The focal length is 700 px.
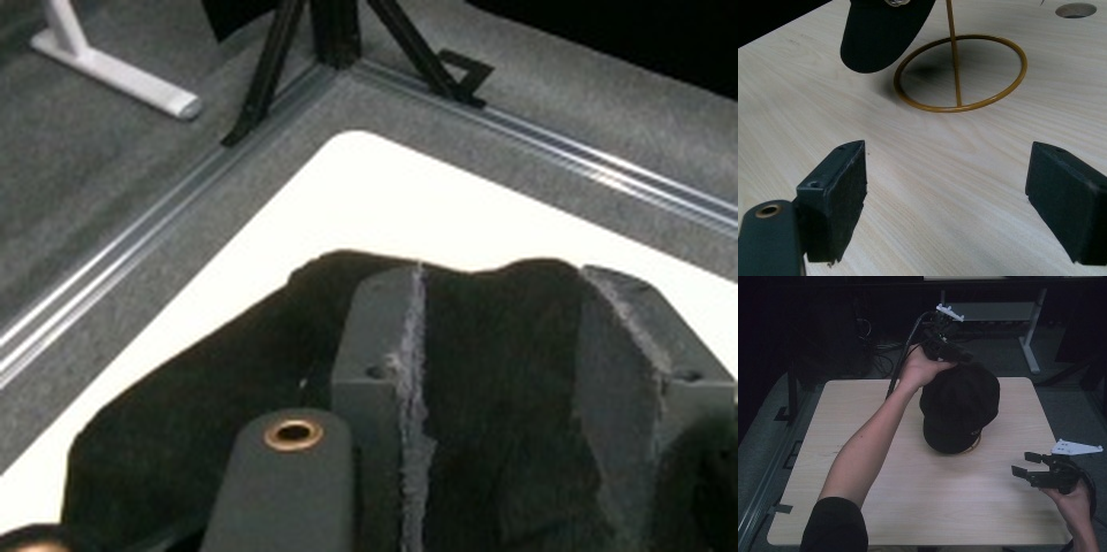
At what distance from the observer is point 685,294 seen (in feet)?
1.49

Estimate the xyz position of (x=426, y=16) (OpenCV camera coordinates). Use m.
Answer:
(0.152, -0.664, 1.774)

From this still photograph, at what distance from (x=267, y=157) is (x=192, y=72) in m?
0.38

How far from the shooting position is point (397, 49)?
1724mm

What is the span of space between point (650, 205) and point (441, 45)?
668mm

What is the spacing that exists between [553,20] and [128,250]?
98.5cm

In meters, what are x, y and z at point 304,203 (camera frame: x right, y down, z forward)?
(-0.045, -0.054, 0.520)

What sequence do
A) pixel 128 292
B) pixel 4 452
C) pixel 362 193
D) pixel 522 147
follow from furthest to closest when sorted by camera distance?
pixel 522 147
pixel 128 292
pixel 4 452
pixel 362 193

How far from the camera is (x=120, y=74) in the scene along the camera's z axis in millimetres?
1675

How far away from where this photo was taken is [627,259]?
0.47m

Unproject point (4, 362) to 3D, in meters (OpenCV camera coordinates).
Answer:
(-0.618, 0.148, 1.253)

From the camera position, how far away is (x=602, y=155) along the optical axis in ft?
4.81

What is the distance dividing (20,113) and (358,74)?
769 millimetres

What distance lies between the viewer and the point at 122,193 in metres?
1.48

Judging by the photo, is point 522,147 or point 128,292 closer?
point 128,292

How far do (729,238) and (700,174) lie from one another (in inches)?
6.76

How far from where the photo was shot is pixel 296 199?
522 mm

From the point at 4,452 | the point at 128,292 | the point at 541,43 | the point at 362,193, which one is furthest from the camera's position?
the point at 541,43

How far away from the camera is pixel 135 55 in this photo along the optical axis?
5.859ft

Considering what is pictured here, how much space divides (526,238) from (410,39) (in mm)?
1152

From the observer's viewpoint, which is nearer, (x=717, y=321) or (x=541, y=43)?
(x=717, y=321)

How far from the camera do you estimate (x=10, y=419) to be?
3.892 feet

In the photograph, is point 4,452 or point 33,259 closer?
point 4,452
